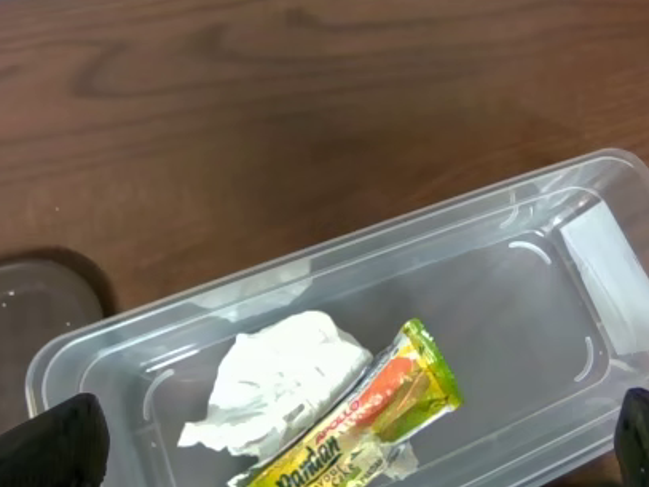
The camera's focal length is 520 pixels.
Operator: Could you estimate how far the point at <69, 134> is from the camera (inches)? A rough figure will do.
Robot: 14in
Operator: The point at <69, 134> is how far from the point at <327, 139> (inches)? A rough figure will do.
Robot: 7in
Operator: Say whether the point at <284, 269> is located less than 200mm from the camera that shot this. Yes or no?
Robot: no
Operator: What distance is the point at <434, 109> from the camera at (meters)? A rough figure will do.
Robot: 0.39m
